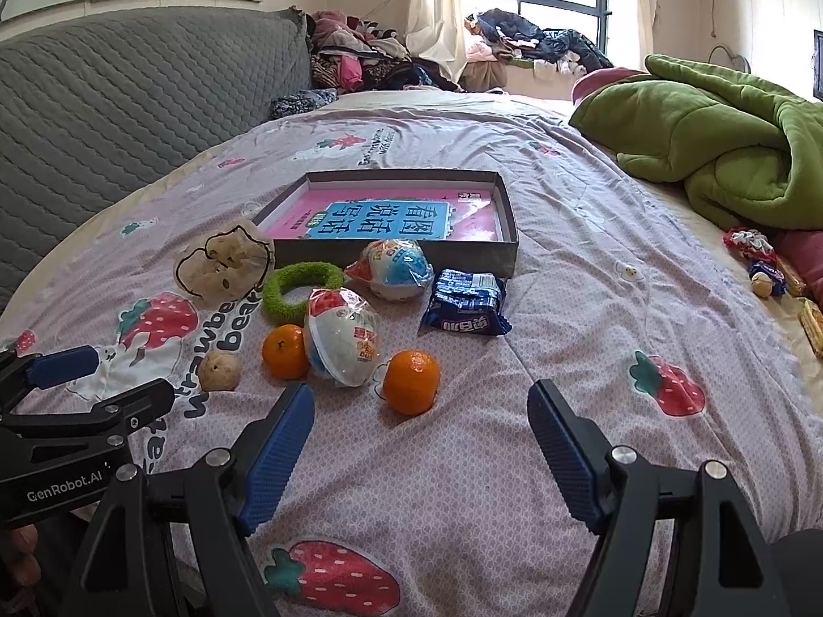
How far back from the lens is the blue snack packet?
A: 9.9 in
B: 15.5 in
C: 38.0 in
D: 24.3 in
A

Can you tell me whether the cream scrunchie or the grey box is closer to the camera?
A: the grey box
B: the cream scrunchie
B

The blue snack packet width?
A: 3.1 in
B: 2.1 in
B

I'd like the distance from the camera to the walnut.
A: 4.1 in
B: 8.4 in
B

